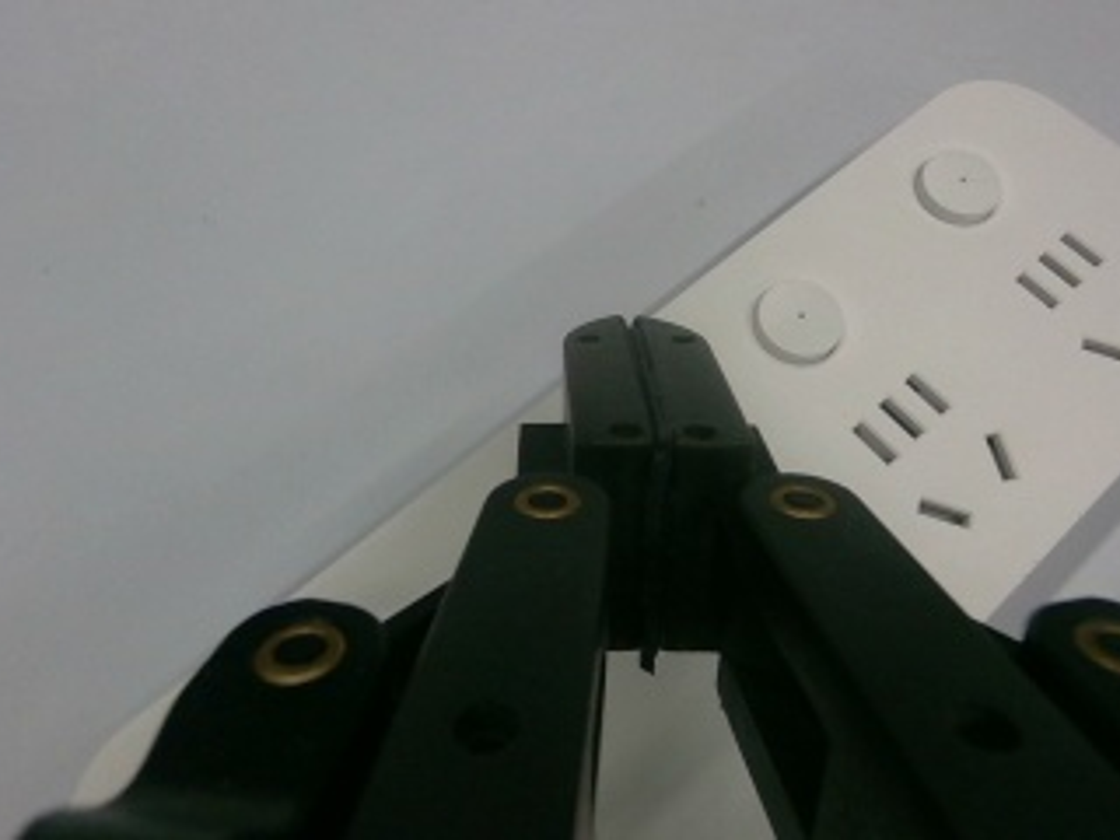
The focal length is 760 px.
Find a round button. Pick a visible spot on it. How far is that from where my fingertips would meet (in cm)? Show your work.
Where the fingertips would meet: pixel (607, 387), depth: about 10.8 cm
Round button: pixel (796, 320), depth: about 12.4 cm
Ahead = object depth - fingertip depth = 12.4 - 10.8 = 1.6 cm
Right of the fingertips: about 3.2 cm
Down from the fingertips: about -1.2 cm
Distance = sqrt(ahead^2 + right^2 + down^2) = sqrt(1.6^2 + 3.2^2 + (-1.2)^2) = 3.8 cm
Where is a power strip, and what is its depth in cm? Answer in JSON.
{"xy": [1041, 330], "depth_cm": 12.6}
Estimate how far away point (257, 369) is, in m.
0.155
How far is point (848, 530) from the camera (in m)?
0.073
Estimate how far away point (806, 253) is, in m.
0.131
